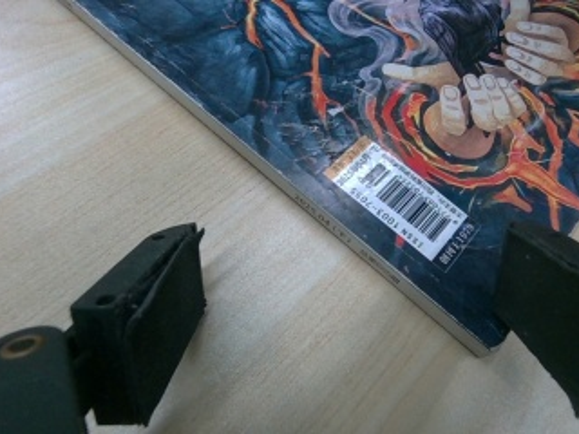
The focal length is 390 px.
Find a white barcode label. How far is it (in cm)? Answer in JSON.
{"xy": [373, 176], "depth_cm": 11.7}
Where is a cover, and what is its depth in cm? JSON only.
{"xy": [436, 116], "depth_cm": 13.0}
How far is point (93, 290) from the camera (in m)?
0.062
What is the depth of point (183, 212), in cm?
11.3
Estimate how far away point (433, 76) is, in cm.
13.8
